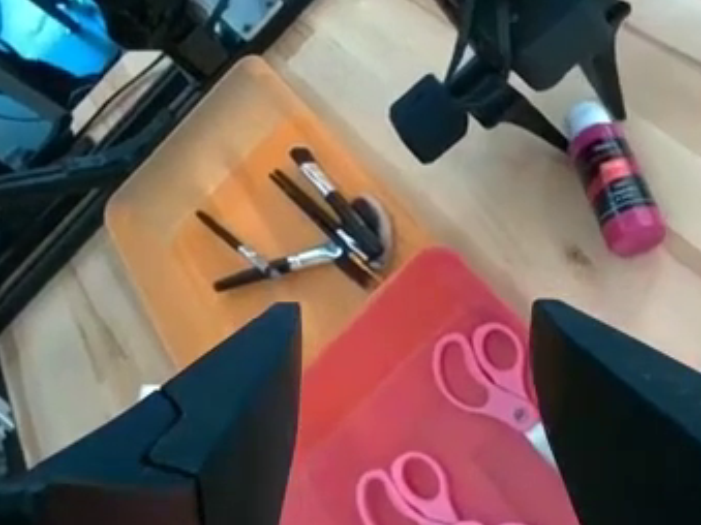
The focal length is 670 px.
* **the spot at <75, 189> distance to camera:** 61.8 centimeters.
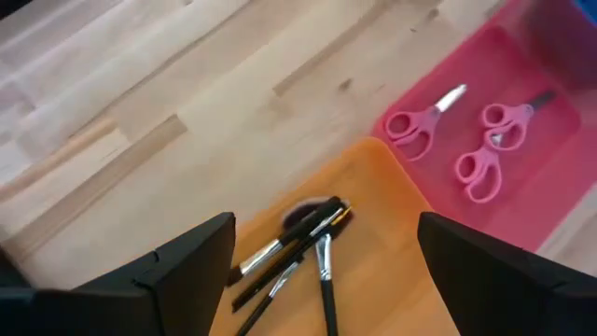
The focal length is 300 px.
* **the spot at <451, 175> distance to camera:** 33.8 centimeters.
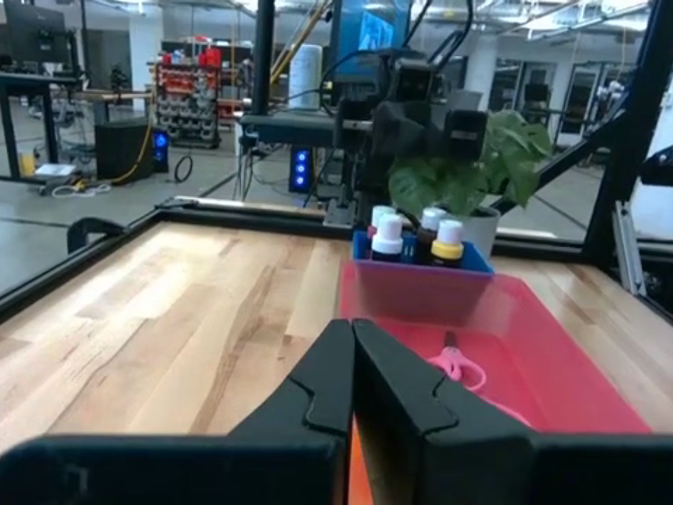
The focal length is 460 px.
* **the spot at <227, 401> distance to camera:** 35.4 centimeters.
